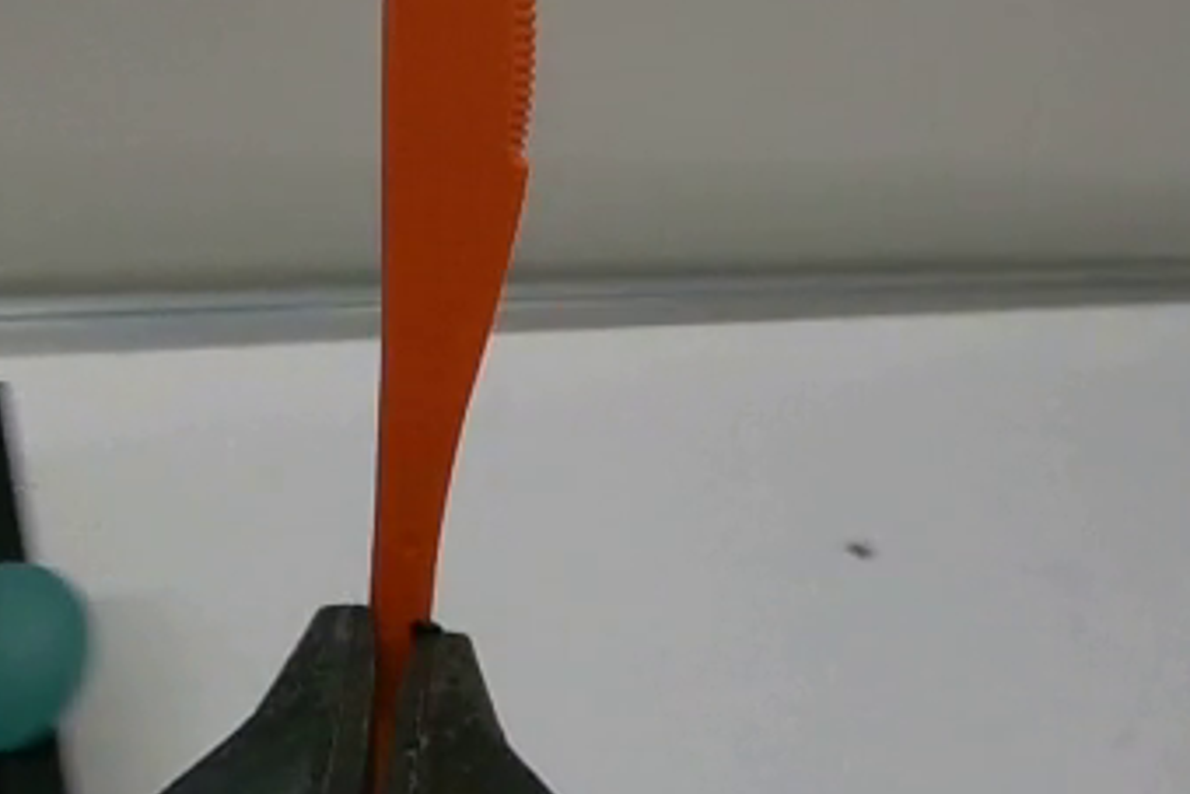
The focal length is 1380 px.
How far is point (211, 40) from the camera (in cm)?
54.3
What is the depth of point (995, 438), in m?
0.671
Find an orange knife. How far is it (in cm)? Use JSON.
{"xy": [460, 110], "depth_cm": 12.4}
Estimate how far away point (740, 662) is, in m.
0.546
